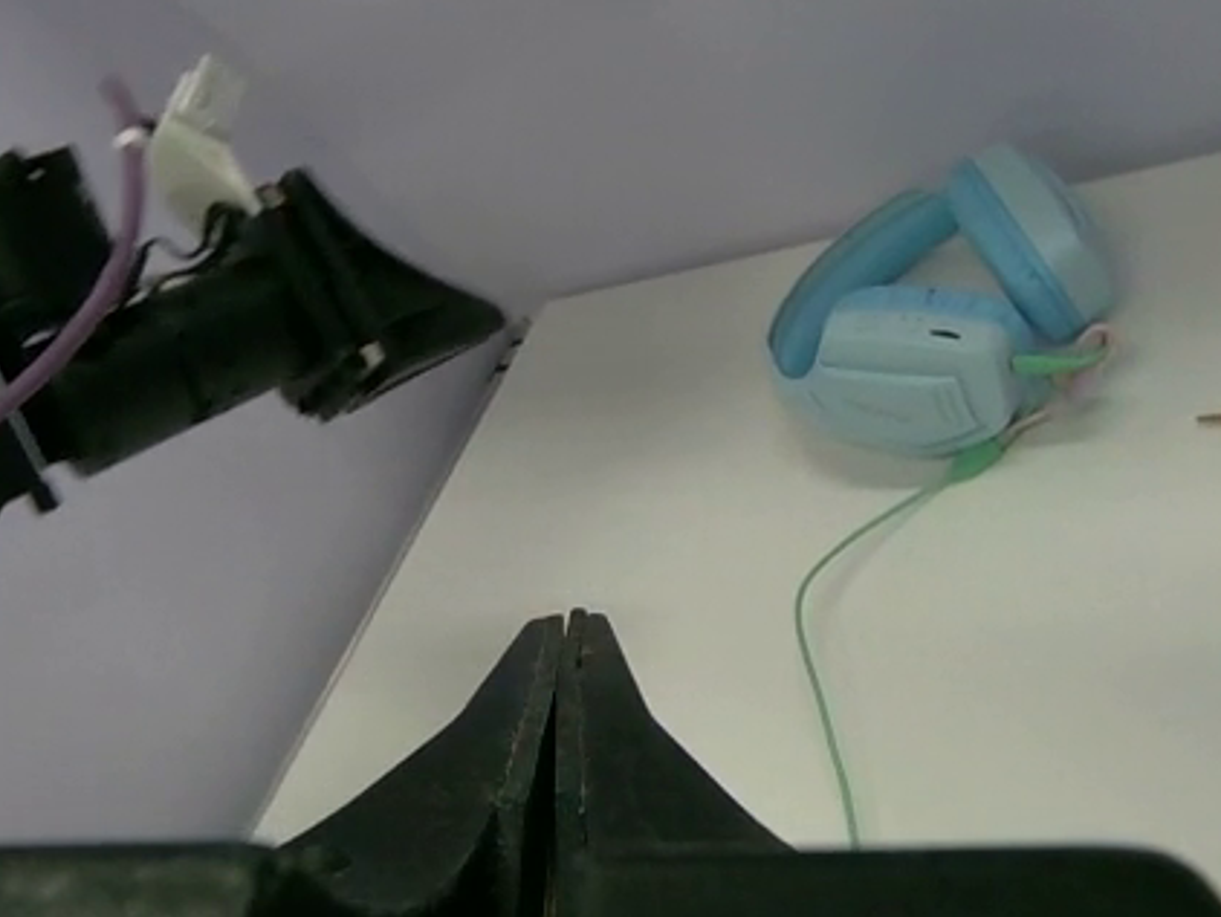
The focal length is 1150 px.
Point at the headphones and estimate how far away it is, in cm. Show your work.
Position in the image: (909, 368)
Edges: (804, 416), (1090, 218)
Apparent size = sqrt((1090 - 804)**2 + (416 - 218)**2) = 348 px
Actual size ~ 17.2 cm
Depth = focal length * actual size / apparent size = 1150 * 17.2 / 348 = 56.8 cm
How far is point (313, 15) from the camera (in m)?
0.849
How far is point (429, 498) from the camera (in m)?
0.993
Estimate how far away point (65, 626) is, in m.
0.815
